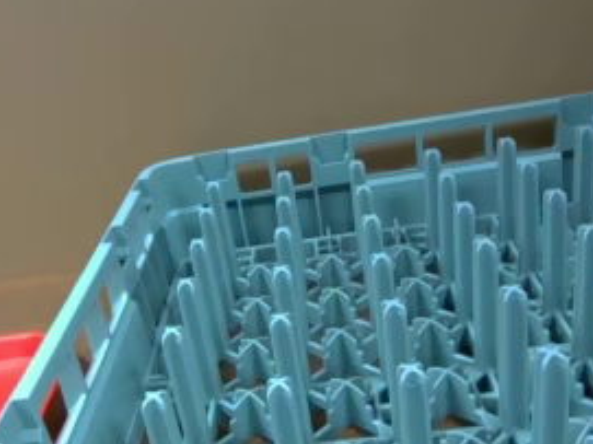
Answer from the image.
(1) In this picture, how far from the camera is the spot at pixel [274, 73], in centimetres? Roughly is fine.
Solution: about 56 cm
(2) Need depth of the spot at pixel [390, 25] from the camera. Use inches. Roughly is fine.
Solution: about 22 in
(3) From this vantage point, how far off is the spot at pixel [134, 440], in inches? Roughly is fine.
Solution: about 15 in
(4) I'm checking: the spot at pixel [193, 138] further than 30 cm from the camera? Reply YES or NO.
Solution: YES
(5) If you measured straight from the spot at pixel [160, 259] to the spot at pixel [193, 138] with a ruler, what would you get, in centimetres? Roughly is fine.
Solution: about 11 cm
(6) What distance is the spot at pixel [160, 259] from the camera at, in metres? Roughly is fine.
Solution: about 0.54 m
